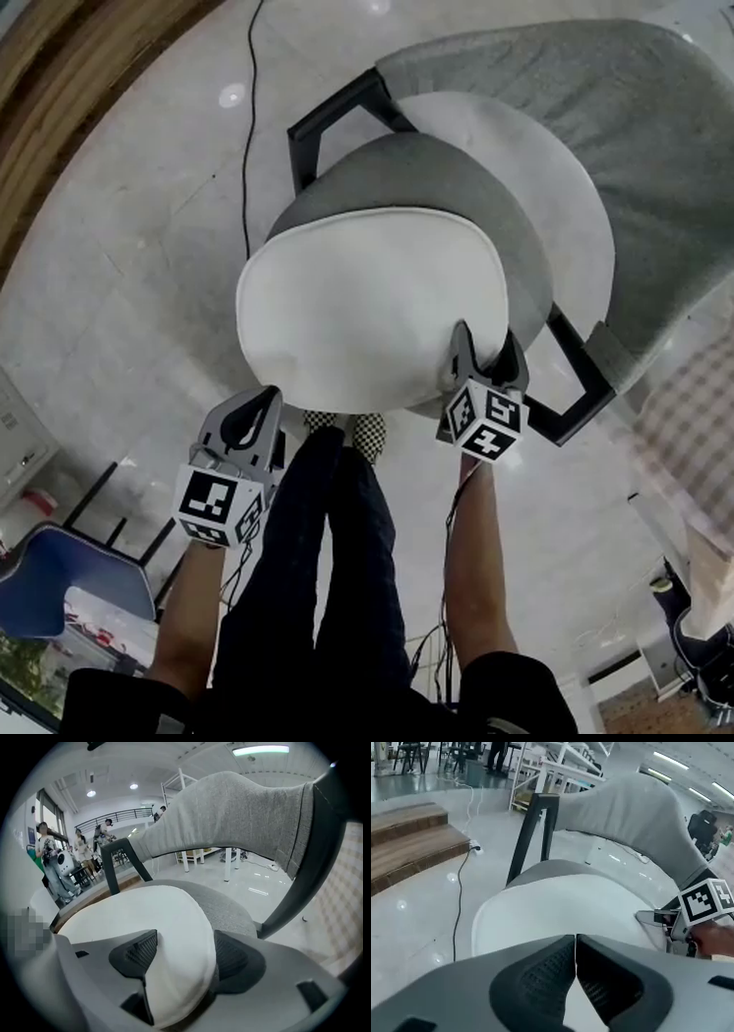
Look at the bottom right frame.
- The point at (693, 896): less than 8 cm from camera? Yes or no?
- No.
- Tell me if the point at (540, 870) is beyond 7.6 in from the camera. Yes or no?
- Yes.
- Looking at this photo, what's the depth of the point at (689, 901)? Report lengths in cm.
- 19.6 cm.
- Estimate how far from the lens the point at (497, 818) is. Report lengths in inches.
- 64.5 in.
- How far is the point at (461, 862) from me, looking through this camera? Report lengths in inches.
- 38.7 in.
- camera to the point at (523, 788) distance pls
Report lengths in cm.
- 185.4 cm.
